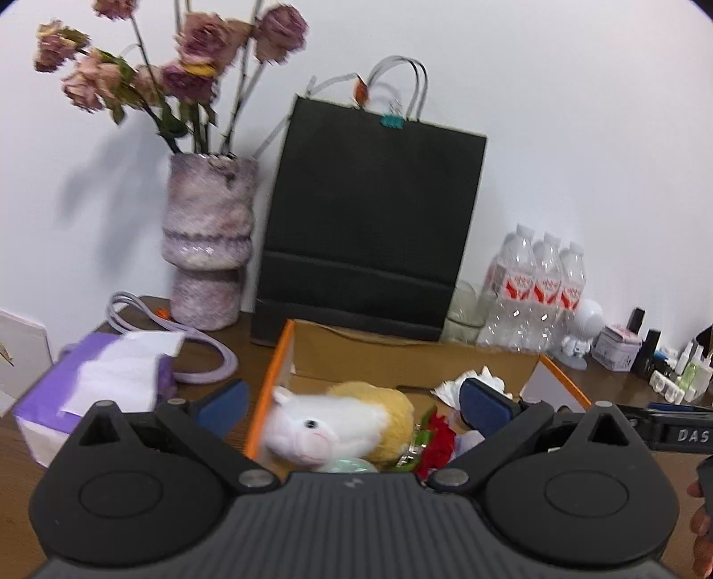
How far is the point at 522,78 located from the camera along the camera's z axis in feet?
1.393

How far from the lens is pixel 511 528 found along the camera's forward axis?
0.136 feet

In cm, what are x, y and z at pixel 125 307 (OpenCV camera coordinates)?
(-36.4, 1.2, 44.0)

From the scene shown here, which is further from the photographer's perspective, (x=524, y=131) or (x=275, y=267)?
(x=524, y=131)

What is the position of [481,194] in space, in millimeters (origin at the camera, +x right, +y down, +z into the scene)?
(209, -173, 502)

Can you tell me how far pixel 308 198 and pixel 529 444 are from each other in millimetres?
369

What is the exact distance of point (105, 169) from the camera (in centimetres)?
44.4

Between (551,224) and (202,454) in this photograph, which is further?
(551,224)

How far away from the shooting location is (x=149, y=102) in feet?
1.025

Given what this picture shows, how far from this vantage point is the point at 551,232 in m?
0.526

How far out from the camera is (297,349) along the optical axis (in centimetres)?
37.0

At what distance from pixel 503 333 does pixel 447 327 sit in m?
0.116

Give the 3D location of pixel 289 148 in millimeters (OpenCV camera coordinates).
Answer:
(-78, -182, 366)

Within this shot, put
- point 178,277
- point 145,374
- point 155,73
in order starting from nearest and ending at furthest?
point 145,374 → point 155,73 → point 178,277

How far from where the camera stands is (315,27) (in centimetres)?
39.0

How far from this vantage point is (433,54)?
414 millimetres

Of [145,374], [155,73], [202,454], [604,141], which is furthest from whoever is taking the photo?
[604,141]

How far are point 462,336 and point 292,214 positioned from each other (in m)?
0.321

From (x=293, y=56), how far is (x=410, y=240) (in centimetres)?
34.4

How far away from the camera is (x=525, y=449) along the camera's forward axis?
0.071 meters

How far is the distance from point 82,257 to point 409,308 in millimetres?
617

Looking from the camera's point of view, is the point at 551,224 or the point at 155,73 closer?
the point at 155,73

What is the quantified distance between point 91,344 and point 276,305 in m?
0.240
